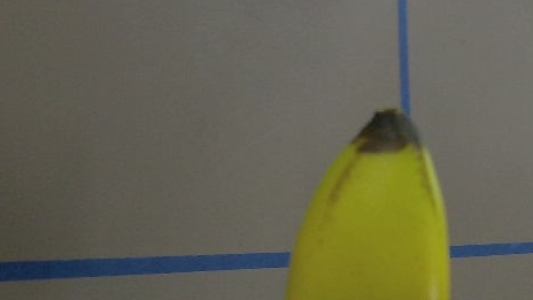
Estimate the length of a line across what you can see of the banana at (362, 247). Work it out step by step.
True span ≈ 3.8 cm
Opposite edges: (297, 242), (448, 255)
Apparent span = √((448 − 297)² + (255 − 242)²) = 152 px
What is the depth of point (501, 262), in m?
0.441
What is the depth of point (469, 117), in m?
0.444
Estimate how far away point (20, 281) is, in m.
0.278
